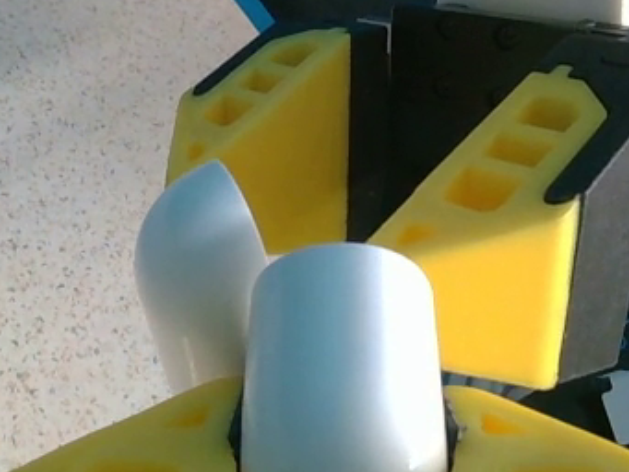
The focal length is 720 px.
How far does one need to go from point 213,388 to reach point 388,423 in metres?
0.028

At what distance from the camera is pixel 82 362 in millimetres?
367

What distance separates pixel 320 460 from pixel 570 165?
0.071 m

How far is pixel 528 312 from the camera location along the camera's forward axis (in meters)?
0.114

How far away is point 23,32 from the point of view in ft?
1.440

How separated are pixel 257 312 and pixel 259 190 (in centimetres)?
7.8

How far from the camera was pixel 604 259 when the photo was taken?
123 mm

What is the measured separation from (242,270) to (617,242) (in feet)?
0.224

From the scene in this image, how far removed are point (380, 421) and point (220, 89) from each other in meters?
0.109

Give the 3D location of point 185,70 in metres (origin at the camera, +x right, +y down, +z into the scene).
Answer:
(-0.101, -0.130, 0.557)

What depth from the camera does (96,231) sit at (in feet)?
1.353

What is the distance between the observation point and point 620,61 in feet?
0.435

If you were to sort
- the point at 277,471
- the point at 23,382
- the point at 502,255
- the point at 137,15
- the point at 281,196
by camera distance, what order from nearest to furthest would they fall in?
the point at 277,471 < the point at 502,255 < the point at 281,196 < the point at 23,382 < the point at 137,15

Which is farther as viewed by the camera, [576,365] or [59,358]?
[59,358]

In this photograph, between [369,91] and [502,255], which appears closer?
[502,255]

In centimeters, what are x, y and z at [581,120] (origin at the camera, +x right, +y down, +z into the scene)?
(4.7, -2.0, 12.2)

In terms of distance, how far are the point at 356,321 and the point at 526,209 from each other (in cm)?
4.8

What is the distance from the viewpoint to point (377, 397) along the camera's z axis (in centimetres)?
6.9

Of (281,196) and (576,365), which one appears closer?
(576,365)

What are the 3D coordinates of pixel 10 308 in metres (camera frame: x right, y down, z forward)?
(-0.144, 0.034, 0.350)

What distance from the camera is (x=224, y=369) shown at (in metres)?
0.101

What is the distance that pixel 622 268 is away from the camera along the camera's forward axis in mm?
131

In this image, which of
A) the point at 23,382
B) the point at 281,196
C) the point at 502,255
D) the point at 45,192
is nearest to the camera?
the point at 502,255
